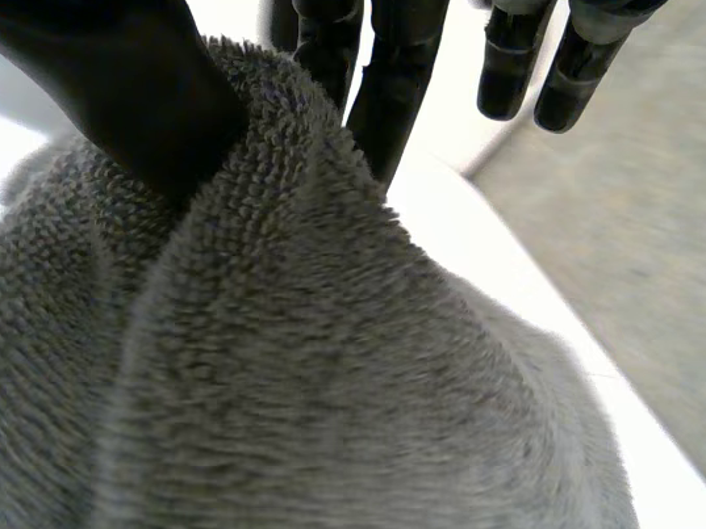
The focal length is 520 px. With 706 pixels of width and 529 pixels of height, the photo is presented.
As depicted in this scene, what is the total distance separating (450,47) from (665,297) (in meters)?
0.453

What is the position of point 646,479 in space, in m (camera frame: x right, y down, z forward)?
(0.266, 0.196, 0.470)

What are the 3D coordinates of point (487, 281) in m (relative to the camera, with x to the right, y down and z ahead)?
(0.148, 0.019, 0.578)

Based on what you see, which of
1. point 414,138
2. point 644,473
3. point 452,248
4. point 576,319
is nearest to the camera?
point 644,473

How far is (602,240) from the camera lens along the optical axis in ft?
2.433

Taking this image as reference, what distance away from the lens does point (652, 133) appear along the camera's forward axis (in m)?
0.735

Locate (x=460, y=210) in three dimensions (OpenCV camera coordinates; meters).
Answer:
(0.154, -0.077, 0.747)

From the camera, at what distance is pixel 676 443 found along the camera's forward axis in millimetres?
598

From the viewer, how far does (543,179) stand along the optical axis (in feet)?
2.788

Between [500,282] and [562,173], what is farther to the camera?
[562,173]

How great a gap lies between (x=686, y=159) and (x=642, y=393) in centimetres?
31.2

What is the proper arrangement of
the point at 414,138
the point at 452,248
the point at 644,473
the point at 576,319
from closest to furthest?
1. the point at 644,473
2. the point at 452,248
3. the point at 576,319
4. the point at 414,138

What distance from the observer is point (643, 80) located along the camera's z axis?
30.32 inches

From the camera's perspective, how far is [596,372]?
605mm

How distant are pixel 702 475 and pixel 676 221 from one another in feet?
1.013

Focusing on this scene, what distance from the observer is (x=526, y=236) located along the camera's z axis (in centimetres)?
84.1

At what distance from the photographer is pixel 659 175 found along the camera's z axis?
0.711 meters

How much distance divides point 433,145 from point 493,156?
5.22 inches

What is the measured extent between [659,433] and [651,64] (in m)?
0.524

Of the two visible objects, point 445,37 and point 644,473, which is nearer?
point 644,473

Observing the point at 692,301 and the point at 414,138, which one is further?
the point at 414,138

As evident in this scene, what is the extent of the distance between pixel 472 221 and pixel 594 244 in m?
0.179

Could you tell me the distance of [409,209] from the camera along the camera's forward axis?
1.927 feet
